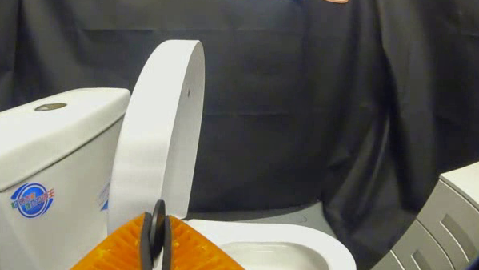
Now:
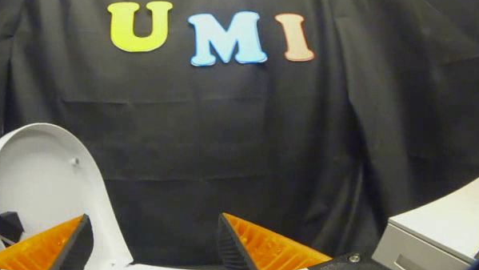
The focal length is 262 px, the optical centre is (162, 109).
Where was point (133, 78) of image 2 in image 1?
[161, 4]
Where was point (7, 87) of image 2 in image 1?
[18, 19]
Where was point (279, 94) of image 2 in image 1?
[314, 32]
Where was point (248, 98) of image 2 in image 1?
[284, 32]
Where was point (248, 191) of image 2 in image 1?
[279, 131]
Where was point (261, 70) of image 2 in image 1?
[298, 6]
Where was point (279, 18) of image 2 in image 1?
out of view
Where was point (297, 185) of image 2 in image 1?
[325, 128]
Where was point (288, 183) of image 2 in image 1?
[317, 126]
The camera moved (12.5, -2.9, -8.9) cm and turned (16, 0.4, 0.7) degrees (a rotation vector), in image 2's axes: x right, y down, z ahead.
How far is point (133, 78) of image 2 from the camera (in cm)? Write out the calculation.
In image 1: (161, 4)
Lens distortion: too large to triangulate
Estimated depth: about 123.8 cm
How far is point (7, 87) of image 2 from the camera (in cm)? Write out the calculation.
In image 1: (18, 19)
Lens distortion: too large to triangulate
Estimated depth: about 111.3 cm
